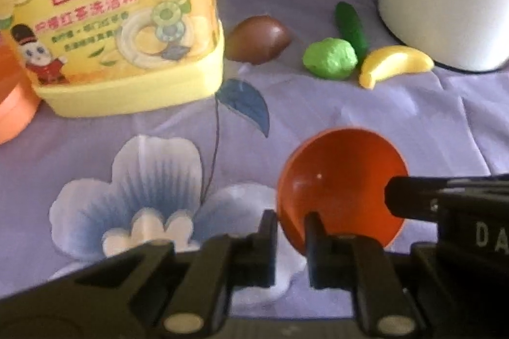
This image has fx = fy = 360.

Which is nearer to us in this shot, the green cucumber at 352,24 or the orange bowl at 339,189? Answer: The orange bowl
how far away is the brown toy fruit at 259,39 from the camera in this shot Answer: Approx. 27.7 centimetres
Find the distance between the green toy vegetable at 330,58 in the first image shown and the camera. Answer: Approx. 25.7 centimetres
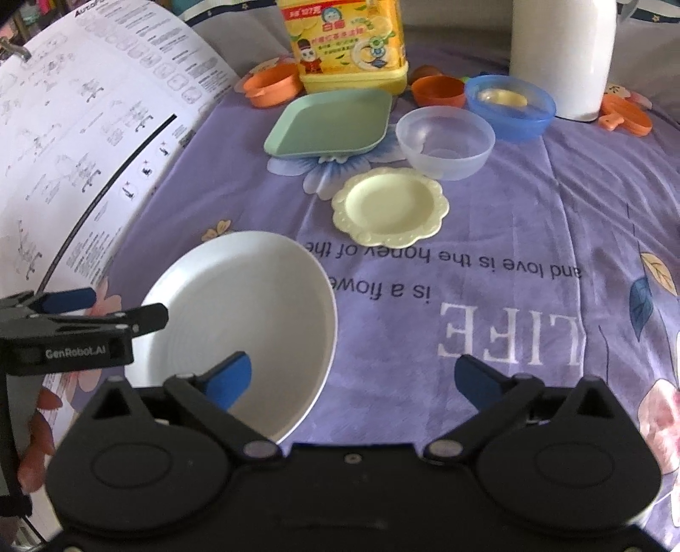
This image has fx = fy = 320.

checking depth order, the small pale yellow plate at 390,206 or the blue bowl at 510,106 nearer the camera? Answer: The small pale yellow plate
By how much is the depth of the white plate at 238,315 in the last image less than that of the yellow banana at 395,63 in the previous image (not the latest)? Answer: 3.6 centimetres
